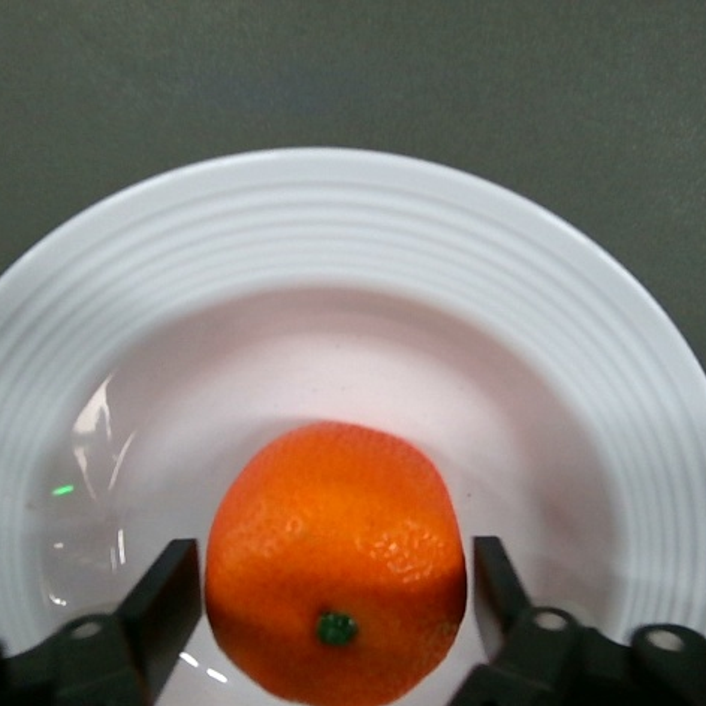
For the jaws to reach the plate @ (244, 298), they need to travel 0.023 m to the left, 0.080 m up and 0.009 m back.
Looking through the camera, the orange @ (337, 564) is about 0.122 m away.
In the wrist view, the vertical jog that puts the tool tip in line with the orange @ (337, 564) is 0.024 m up.
